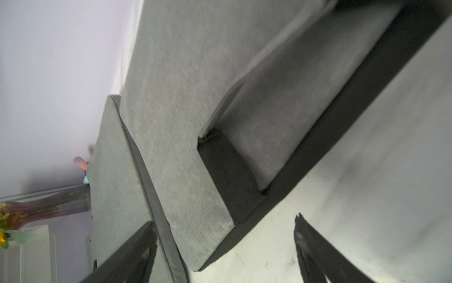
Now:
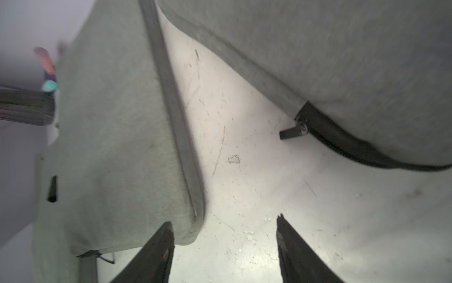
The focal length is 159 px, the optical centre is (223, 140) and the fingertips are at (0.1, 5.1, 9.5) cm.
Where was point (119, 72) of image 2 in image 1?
[119, 178]
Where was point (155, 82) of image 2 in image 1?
[138, 185]
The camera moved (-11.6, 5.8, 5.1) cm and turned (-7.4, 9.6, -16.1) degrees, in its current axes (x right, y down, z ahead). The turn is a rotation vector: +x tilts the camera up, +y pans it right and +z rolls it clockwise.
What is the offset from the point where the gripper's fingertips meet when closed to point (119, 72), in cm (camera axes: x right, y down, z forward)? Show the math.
Match in image 1: (119, 178)
Lens distortion: small, but non-square pixels can throw off triangulation
Estimated depth ≈ 23.3 cm
Right of the camera ≈ -15.2 cm
Down from the camera ≈ -9.2 cm
From the fingertips = (right, down, depth) - fingertips = (-15.2, -9.2, 23.3) - (0.1, 5.1, 9.5) = (-15.3, -14.3, 13.8) cm
Would the fingertips close on that exact spot? no
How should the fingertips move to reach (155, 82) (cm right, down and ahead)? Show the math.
Match in image 1: (138, 185)
Lens distortion: small
With the camera's turn undone = (138, 185) rotated by (7.4, -9.6, 16.1) degrees = (95, 136)
Disparity in x = 95 - 155 = -60 px
Pixels from centre = 95 - 223 = -128 px
Depth = (focal length * move right - pixels from centre * move ahead) / disparity = (159 * (-11.6) - (-128) * 5.1) / (-60) = (-1844.4 - (-652.8)) / (-60) = -1191.6 / (-60) = 19.9 cm
Right of the camera ≈ -8.5 cm
Down from the camera ≈ -6.7 cm
From the fingertips = (right, down, depth) - fingertips = (-8.5, -6.7, 19.9) - (0.1, 5.1, 9.5) = (-8.6, -11.8, 10.4) cm
Would the fingertips close on that exact spot? no
